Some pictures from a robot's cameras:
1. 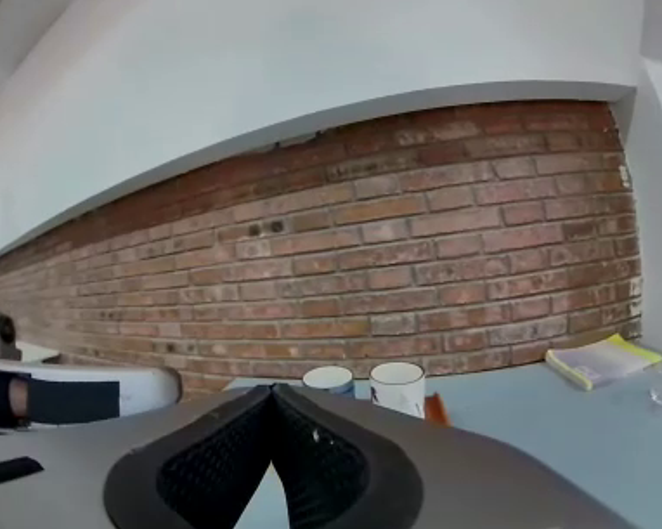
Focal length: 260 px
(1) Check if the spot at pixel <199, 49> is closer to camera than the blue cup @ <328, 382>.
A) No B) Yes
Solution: A
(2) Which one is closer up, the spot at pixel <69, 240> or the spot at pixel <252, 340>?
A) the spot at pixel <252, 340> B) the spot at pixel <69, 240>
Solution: A
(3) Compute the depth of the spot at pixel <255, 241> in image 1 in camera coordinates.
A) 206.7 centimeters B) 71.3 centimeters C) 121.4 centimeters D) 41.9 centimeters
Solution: B
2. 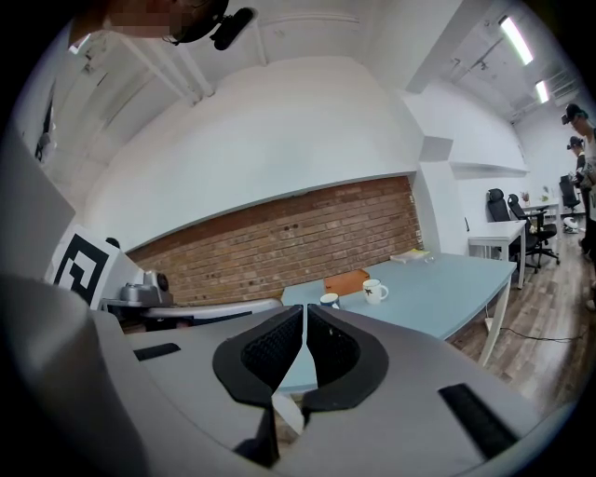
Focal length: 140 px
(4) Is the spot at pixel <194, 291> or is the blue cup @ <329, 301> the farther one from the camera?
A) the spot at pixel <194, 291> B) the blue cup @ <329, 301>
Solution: A
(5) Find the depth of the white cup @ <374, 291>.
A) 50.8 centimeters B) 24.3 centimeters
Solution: A
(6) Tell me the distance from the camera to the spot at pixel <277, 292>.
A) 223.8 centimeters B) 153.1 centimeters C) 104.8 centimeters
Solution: C
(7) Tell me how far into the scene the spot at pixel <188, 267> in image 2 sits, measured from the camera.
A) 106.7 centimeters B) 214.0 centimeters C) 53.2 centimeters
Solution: A
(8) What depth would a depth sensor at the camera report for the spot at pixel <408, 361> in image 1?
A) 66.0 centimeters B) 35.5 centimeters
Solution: A
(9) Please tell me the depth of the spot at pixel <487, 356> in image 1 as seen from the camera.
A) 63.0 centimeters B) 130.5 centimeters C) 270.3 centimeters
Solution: A
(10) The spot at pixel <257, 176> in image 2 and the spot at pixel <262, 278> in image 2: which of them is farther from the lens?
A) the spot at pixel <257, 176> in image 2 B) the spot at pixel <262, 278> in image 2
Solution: B
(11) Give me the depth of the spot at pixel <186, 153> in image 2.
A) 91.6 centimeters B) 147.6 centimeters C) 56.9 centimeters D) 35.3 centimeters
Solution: A
